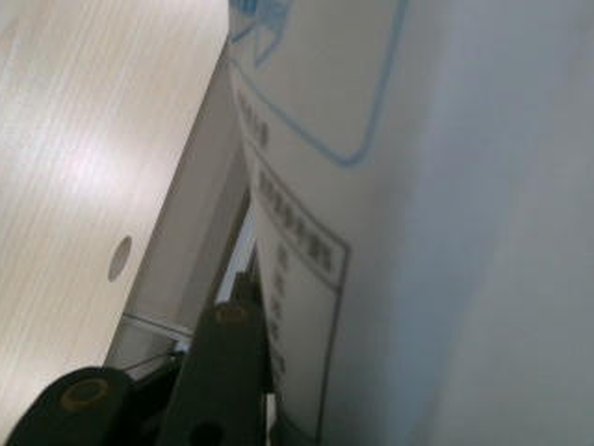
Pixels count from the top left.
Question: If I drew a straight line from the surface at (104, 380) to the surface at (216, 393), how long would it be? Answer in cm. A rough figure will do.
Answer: 2 cm

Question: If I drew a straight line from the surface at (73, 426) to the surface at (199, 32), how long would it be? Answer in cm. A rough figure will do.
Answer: 43 cm

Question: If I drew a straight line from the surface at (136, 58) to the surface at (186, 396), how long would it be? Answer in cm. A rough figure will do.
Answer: 29 cm

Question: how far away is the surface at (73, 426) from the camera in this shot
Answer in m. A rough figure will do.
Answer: 0.06 m

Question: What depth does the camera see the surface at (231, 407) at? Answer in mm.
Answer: 64 mm

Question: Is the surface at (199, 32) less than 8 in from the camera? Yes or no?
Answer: no

